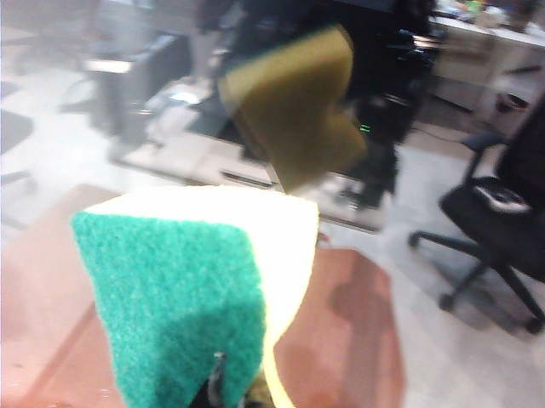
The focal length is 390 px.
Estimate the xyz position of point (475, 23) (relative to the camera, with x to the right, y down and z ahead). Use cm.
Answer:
(158.6, -143.9, 311.1)

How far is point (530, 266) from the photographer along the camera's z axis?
1.42m

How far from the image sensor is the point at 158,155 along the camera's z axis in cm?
97.9

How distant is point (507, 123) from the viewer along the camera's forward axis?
11.139ft

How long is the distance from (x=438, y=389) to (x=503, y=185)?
3.058ft

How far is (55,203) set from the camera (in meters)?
0.84

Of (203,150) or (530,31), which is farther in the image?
(530,31)

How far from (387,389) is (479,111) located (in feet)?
11.69

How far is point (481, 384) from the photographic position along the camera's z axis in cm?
145.6

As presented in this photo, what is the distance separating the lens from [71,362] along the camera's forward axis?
58.3 centimetres

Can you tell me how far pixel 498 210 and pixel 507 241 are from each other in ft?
0.56

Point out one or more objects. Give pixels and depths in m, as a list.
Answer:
- sponge (191, 285): 0.091 m

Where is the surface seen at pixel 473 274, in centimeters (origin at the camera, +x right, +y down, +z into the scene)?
(87.9, 32.3, 174.2)

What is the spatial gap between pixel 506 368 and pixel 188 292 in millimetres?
1820

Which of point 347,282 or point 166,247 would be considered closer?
point 166,247

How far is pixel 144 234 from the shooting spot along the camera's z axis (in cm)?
9.4

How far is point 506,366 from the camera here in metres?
1.53

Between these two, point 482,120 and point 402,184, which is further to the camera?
point 482,120
